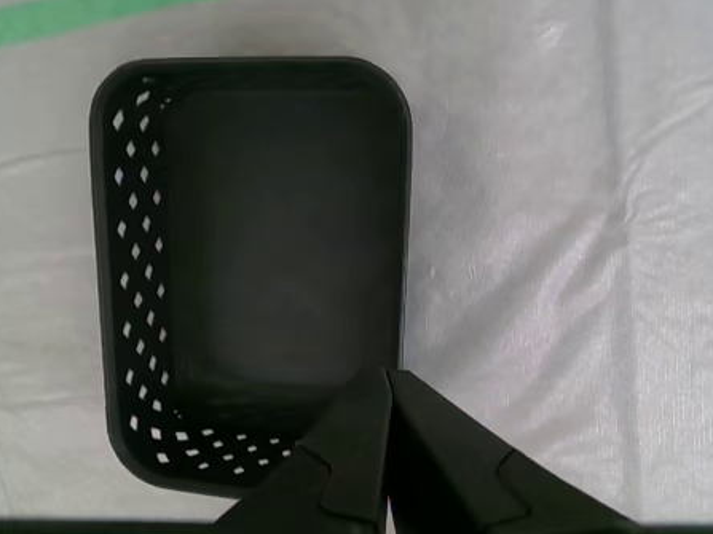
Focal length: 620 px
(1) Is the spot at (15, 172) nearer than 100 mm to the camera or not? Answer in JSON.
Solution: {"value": false}
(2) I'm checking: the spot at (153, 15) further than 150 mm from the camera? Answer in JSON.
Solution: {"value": true}
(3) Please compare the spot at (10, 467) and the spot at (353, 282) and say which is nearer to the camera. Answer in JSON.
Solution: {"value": "spot at (353, 282)"}
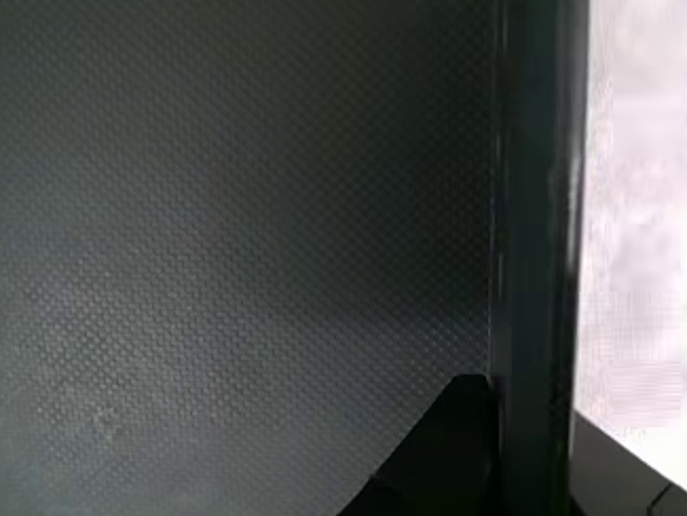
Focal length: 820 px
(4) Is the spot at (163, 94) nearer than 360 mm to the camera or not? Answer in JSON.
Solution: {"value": true}
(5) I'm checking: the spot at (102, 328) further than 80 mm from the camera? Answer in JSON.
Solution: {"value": true}
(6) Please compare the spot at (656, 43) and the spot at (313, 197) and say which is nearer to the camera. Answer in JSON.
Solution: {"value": "spot at (313, 197)"}
